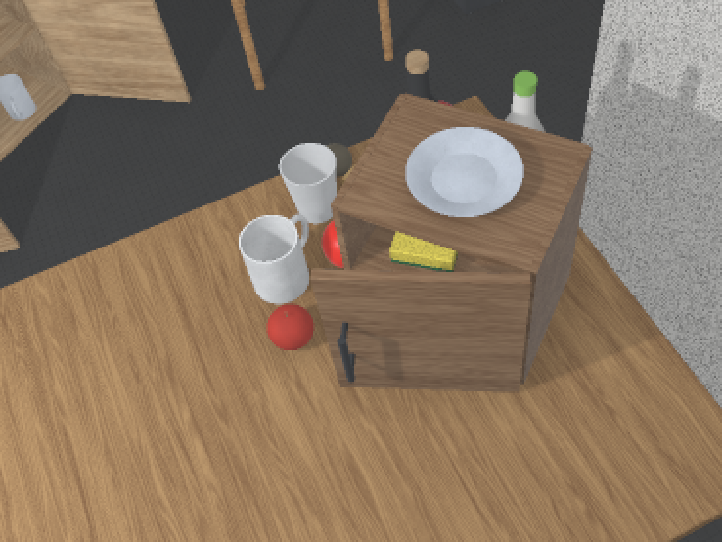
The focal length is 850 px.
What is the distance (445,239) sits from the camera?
3.259ft

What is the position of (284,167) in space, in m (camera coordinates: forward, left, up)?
(1.330, 0.118, 0.161)

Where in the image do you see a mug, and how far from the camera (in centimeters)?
[270,245], 132.0 centimeters

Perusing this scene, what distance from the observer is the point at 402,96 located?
113.0 cm

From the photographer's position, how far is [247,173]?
7.434ft

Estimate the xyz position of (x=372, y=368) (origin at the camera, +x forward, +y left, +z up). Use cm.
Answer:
(115.7, -1.6, -13.3)

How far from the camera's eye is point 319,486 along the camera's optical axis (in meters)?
1.138

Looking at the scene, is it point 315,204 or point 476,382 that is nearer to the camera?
point 476,382

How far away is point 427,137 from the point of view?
1061 millimetres

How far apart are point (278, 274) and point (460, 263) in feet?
0.900

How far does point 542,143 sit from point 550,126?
124.3 centimetres

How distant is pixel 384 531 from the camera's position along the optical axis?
1.095m

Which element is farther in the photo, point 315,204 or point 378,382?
point 315,204

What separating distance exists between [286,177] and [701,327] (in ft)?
2.845

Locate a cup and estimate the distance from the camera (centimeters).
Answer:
[308,171], 137.5 centimeters

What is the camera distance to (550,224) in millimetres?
990

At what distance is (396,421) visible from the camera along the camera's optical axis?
3.864 feet

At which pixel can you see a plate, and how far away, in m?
(464,173), 1.041 m

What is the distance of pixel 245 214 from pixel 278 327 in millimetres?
273
